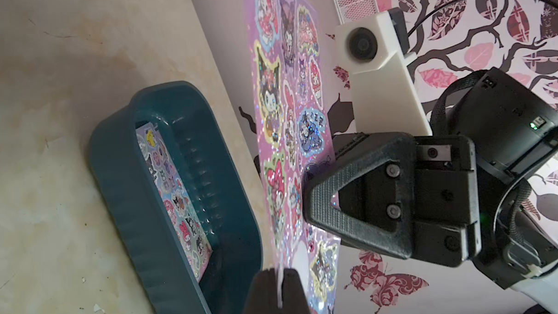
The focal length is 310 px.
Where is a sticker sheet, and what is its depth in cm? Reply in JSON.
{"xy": [163, 170], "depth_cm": 36.4}
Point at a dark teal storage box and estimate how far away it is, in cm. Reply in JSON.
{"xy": [196, 308], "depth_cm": 26.8}
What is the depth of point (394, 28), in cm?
19.4
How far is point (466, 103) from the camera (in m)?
0.233
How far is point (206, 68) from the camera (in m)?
0.613
